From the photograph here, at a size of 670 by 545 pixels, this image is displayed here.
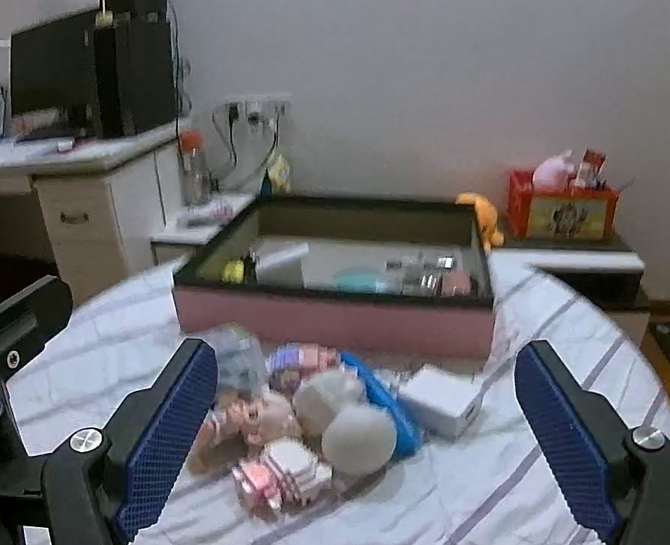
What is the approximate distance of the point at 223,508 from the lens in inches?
9.58

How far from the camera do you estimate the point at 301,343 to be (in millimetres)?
392

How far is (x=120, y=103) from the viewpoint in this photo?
1.199 metres

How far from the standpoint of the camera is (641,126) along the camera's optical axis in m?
1.255

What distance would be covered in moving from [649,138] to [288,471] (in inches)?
62.97

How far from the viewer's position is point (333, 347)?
387 millimetres

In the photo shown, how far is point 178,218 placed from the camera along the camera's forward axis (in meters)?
1.426

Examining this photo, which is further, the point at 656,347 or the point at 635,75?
the point at 656,347

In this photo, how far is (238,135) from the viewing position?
1511 millimetres

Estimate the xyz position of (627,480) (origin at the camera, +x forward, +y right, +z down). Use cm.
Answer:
(6.5, 5.2, 3.9)

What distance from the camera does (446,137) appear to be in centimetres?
140.8

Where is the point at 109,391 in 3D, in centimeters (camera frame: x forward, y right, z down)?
(33.1, -18.0, 9.8)

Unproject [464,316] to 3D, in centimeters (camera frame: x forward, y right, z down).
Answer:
(35.1, 10.1, 3.5)

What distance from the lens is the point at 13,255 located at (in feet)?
6.877

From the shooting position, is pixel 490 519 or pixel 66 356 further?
pixel 66 356

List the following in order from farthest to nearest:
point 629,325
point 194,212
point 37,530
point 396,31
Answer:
point 194,212, point 396,31, point 629,325, point 37,530

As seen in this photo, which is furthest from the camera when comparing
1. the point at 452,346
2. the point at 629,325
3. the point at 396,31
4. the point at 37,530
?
the point at 396,31

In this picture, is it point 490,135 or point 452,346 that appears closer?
point 452,346

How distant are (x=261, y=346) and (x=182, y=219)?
3.684 ft

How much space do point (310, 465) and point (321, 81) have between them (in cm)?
135.7

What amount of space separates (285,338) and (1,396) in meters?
0.313

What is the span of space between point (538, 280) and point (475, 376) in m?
0.180

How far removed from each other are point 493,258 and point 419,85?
1.010 meters
